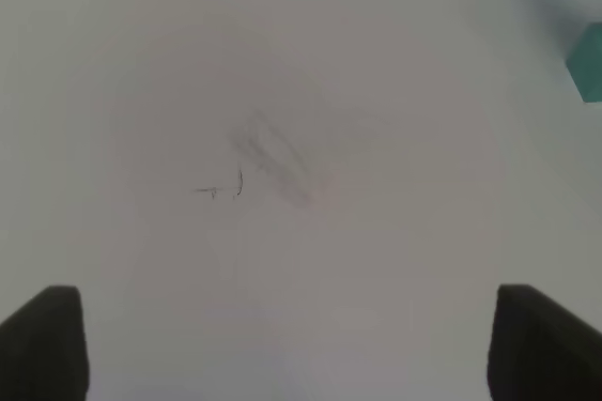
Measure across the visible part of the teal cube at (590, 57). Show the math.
Real span ≈ 5.7 cm
Endpoints: (590, 25), (590, 102)
Span in pixels = 102 - 25 = 77 px
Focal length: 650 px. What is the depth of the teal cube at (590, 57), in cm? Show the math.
Distance = focal length * real span / span in pixels = 650 * 5.7 / 77 = 48.1 cm
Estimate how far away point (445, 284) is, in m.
0.40
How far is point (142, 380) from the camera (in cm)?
35.0
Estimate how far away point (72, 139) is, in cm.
43.4
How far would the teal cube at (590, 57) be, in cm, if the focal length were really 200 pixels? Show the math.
Distance = focal length * real span / span in pixels = 200 * 5.7 / 77 = 14.8 cm
